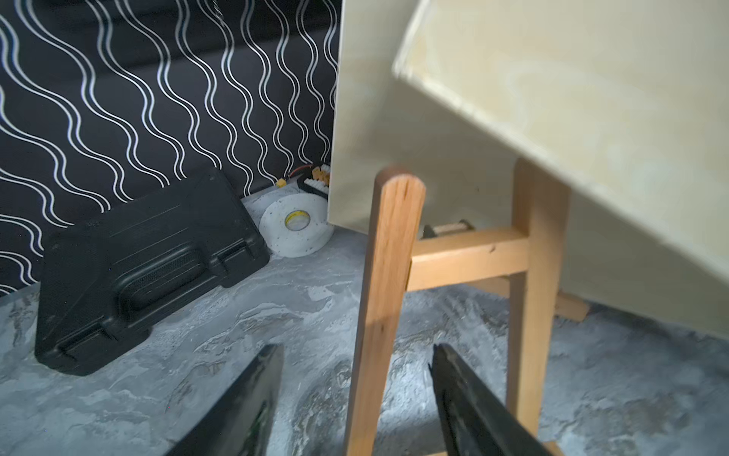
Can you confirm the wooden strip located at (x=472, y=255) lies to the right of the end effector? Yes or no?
Yes.

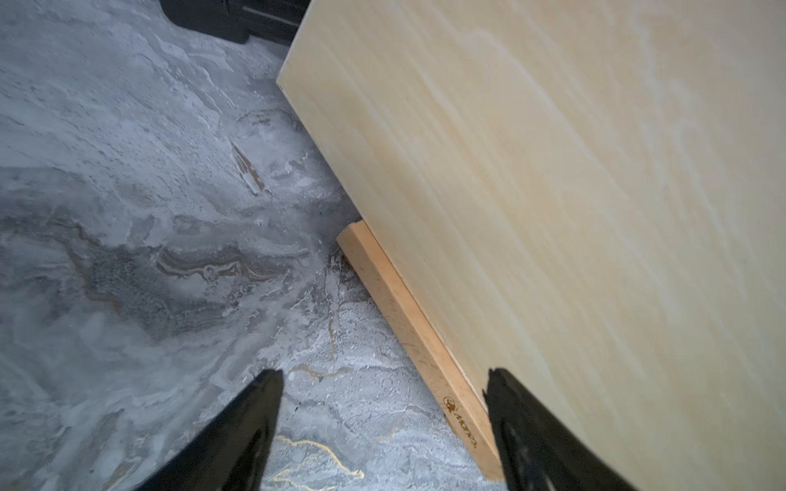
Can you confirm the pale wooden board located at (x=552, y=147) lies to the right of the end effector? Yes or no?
Yes.

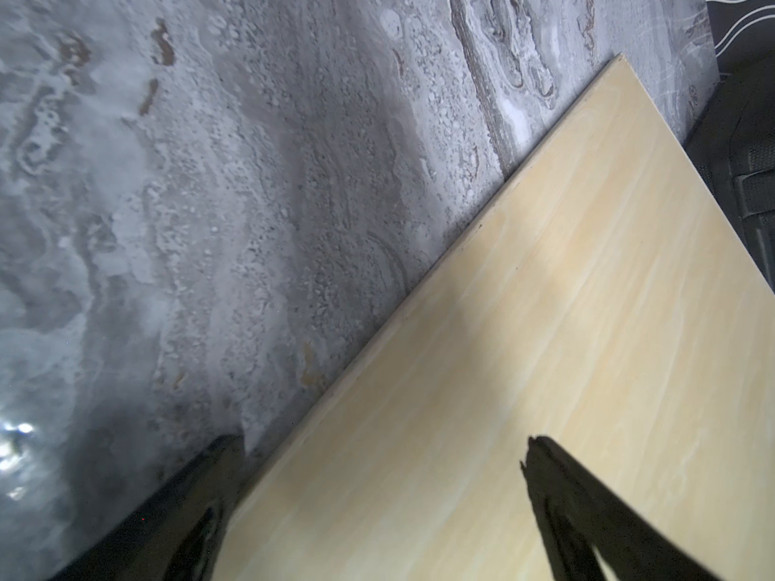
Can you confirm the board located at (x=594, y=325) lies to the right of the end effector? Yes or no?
Yes.

